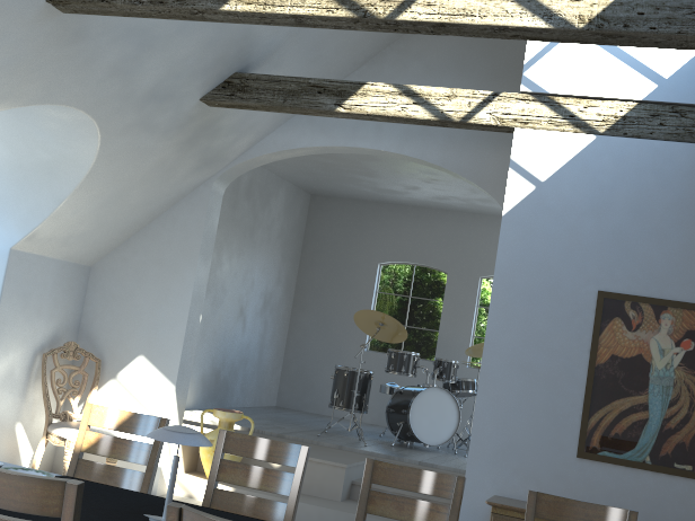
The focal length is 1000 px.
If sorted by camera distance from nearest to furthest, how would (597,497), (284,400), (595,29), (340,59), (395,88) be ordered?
(595,29) → (597,497) → (395,88) → (340,59) → (284,400)

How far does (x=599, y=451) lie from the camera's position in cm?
622

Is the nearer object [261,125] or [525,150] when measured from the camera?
[525,150]

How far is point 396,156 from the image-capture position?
8.33m

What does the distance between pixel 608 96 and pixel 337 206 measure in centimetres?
753

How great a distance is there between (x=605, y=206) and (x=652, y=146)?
1.60 feet

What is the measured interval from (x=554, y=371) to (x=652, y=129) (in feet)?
5.49

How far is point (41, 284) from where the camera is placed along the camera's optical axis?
8.20 meters

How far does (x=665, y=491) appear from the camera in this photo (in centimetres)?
608

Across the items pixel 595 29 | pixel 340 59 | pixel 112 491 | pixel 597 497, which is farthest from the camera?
pixel 340 59

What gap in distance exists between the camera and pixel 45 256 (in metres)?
8.21

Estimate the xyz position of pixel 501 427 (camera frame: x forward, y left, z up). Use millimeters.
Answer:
(6409, -980, -1063)

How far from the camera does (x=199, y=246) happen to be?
28.2 feet

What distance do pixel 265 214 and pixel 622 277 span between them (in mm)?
6791

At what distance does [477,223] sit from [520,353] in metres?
6.85

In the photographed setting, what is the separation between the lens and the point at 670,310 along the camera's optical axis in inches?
244

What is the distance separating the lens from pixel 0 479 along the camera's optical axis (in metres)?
2.88

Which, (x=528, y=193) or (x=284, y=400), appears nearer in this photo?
(x=528, y=193)

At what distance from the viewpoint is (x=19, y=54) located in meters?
5.77

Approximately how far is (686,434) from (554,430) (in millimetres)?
784

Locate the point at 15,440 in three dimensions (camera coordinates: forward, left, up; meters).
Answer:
(8.17, 2.69, -1.45)

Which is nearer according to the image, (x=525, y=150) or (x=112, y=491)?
(x=112, y=491)

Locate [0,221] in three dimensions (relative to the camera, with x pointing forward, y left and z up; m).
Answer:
(7.80, 2.71, 0.31)
